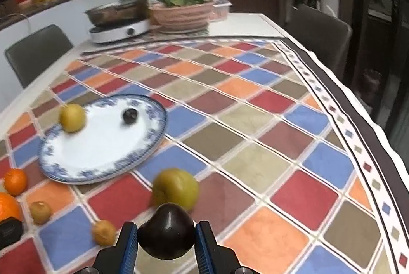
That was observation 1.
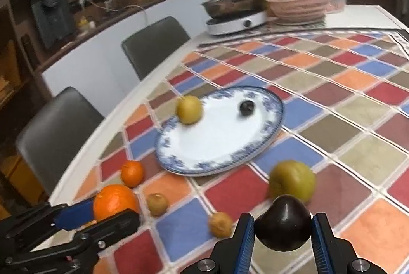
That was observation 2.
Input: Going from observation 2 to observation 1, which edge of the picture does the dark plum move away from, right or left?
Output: right
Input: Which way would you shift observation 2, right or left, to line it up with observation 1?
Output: left
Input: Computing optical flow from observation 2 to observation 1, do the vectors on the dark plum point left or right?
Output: left
